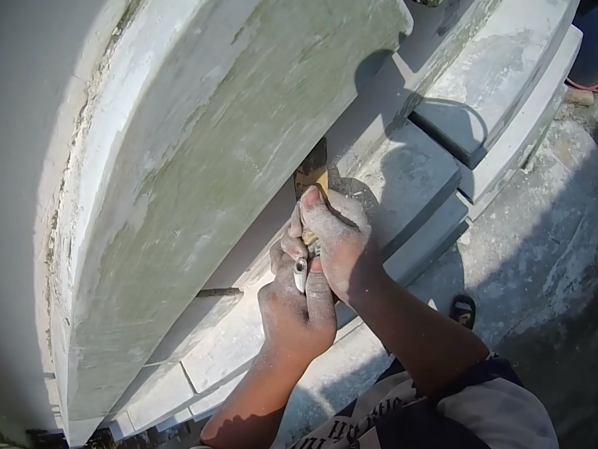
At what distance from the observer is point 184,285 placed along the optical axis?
14.3cm

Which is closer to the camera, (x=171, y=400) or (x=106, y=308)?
(x=106, y=308)

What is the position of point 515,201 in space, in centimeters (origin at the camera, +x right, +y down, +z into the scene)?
(97.4, -10.4, 97.3)

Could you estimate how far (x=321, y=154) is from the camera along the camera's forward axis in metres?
0.242

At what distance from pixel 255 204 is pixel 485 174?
0.521 m

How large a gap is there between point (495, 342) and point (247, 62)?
1395mm

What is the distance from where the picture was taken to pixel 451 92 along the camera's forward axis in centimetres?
26.1

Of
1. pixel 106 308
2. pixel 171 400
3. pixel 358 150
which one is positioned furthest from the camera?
pixel 171 400

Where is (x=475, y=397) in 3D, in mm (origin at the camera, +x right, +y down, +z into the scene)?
(187, 175, 205)

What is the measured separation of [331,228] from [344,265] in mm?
32

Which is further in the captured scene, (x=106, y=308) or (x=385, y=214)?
(x=385, y=214)

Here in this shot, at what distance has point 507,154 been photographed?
430 millimetres

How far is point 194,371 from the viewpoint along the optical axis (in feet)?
1.551

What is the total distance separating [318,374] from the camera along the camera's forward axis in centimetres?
144.1

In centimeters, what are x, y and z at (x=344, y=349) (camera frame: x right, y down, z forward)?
(25.1, 66.0, 137.0)

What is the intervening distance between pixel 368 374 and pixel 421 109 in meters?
1.383

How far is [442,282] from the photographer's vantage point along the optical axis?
1144 millimetres

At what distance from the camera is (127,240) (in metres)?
0.095

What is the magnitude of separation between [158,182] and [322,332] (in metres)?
0.197

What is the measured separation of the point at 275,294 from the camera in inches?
9.52

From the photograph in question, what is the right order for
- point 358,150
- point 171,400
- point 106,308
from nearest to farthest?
point 106,308 < point 358,150 < point 171,400

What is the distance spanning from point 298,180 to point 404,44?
0.534 feet
